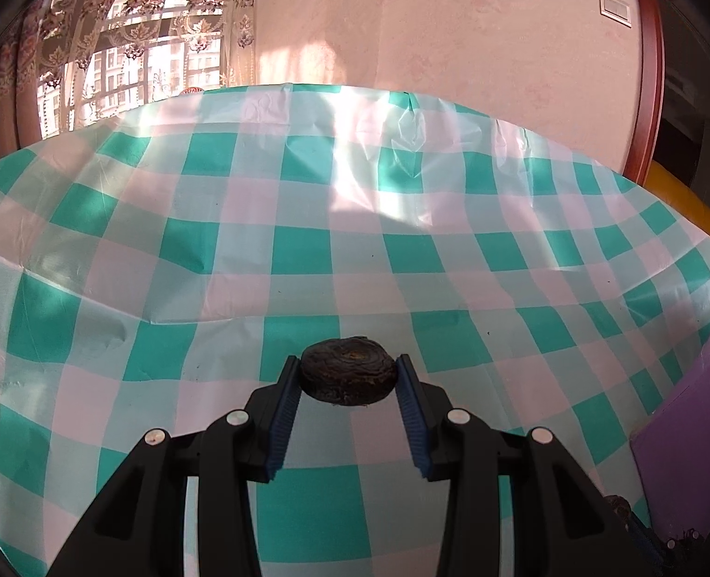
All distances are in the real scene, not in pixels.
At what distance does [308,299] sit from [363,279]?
56mm

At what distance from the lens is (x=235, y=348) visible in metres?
0.191

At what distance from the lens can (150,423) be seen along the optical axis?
0.134 meters

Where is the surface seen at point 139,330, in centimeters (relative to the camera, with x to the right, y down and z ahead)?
(-17.7, 3.4, 18.6)

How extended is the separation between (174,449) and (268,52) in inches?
41.29

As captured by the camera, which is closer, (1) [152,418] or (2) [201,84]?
(1) [152,418]

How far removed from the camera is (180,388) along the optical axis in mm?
158

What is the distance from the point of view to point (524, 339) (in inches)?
8.61

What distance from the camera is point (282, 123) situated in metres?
0.280

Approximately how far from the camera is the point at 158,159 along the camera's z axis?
24.3 cm

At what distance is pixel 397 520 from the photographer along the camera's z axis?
0.113 meters

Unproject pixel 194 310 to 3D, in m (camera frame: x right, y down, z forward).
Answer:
(-0.134, 0.018, 0.213)

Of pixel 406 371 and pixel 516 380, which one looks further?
pixel 516 380

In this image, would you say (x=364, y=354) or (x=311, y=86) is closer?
(x=364, y=354)

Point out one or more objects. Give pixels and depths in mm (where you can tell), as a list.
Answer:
- checked tablecloth (304, 247): 274 mm
- purple box (690, 433)

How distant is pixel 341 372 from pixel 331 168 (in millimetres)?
255

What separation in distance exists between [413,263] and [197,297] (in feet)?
0.683

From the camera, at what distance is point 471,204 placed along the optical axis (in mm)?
330
